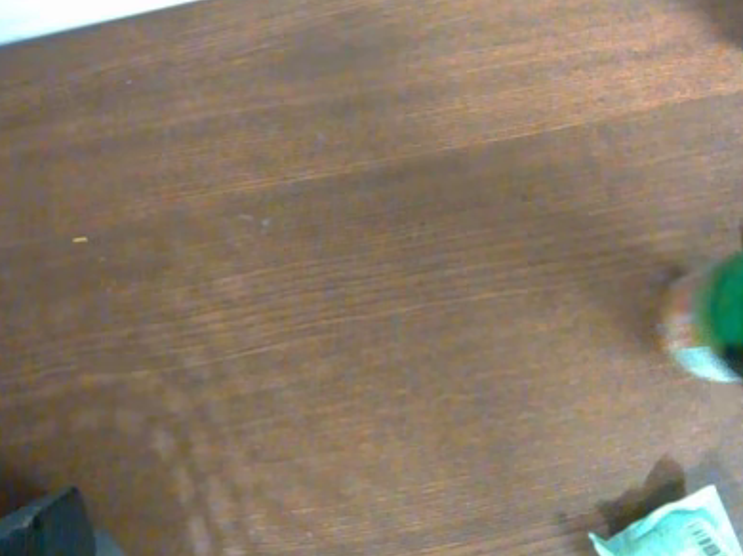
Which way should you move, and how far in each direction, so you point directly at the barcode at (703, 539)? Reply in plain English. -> The gripper is lined up with the barcode at (703, 539) once it moves 16.6 centimeters to the right and 19.9 centimeters down.
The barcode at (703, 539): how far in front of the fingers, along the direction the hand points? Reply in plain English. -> The forward offset of the barcode at (703, 539) from the gripper's fingertips along the tool axis is 18.0 centimeters.
